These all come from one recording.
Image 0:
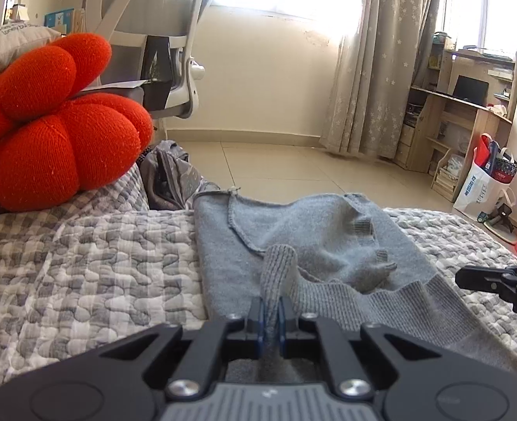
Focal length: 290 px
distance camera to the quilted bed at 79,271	8.9 inches
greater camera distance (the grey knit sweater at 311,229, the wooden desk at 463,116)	the wooden desk
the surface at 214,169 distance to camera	65.7 inches
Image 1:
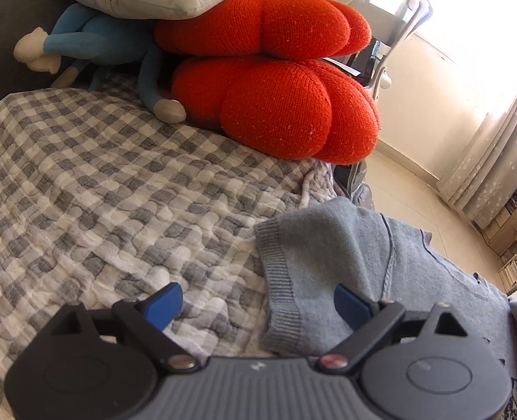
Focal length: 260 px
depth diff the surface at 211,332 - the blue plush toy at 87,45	-4.3 inches
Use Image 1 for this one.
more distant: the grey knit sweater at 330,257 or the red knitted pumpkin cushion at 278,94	the red knitted pumpkin cushion
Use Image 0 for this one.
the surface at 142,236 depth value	11.3 inches
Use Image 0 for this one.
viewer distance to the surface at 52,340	6.2 inches
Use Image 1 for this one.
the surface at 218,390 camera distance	1.8 inches
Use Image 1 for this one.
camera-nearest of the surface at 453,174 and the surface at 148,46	the surface at 148,46
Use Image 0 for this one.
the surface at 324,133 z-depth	86.2 inches
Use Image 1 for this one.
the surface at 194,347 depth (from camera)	5.4 inches
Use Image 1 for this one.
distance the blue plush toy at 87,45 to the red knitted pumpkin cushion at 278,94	11.5 inches
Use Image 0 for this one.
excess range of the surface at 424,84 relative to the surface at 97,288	75.3 inches
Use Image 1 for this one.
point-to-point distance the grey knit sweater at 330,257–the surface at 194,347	4.9 inches
